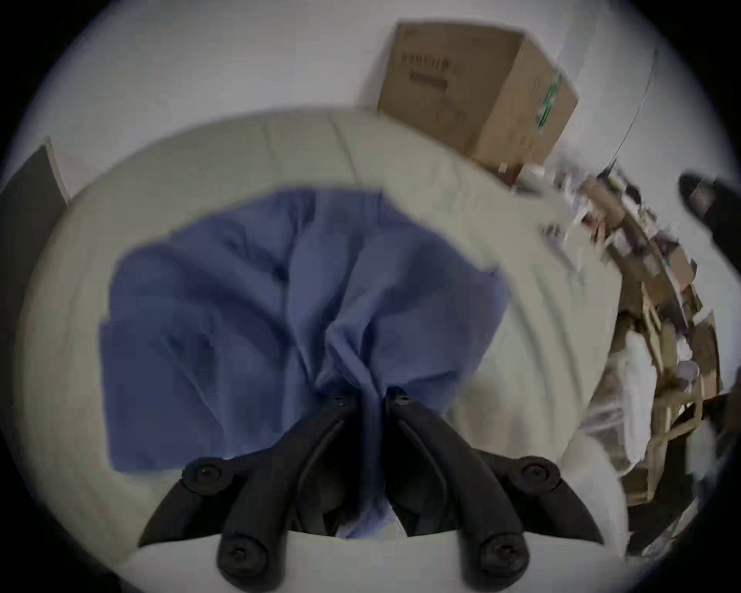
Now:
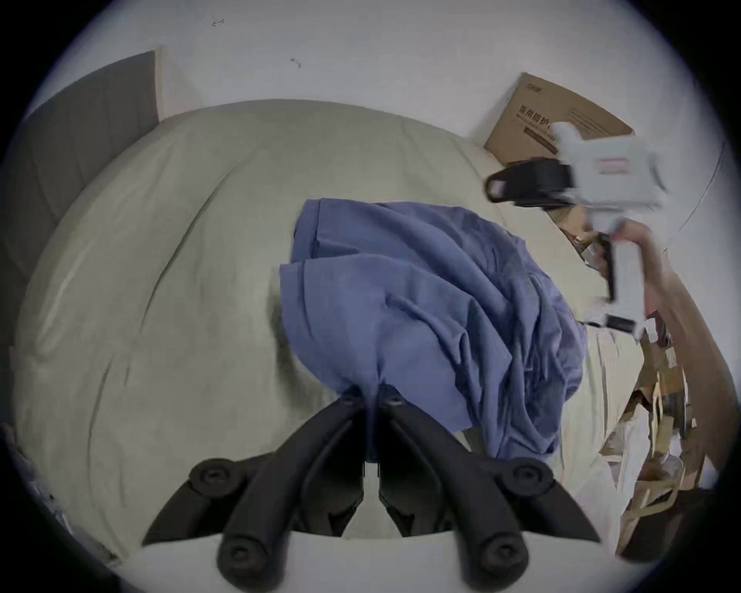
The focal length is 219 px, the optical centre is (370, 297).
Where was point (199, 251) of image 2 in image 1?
[68, 339]
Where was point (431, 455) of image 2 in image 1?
on the gripper
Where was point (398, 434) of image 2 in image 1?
on the gripper
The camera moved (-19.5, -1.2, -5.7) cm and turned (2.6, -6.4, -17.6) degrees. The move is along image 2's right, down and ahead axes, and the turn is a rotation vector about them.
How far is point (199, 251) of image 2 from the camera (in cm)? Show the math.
In image 1: (68, 339)
Lens distortion: too large to triangulate
Depth by eye ~ 17.4 cm
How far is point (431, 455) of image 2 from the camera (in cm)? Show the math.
In image 1: it moves with the camera, so can't triangulate
Depth by eye ~ 5.5 cm
